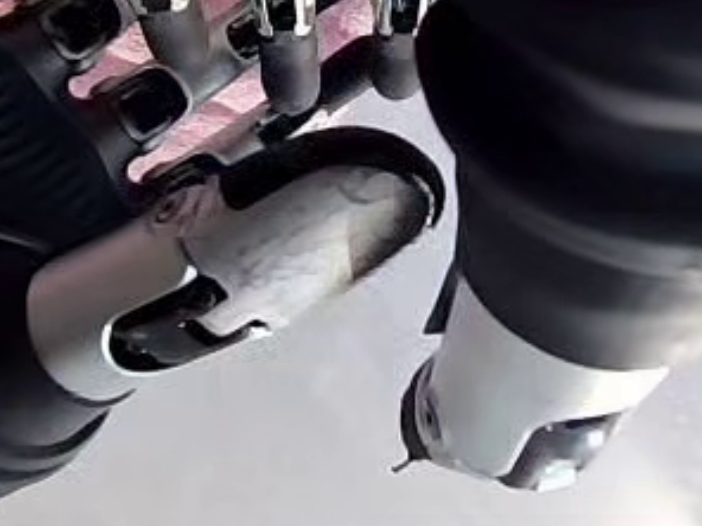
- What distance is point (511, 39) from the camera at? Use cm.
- 5.9 cm
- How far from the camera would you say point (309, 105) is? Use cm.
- 17.1 cm
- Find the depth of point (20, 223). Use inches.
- 4.0 in
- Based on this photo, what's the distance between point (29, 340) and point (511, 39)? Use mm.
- 69 mm
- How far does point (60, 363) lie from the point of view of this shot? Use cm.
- 9.2 cm
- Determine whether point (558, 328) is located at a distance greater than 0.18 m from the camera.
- no
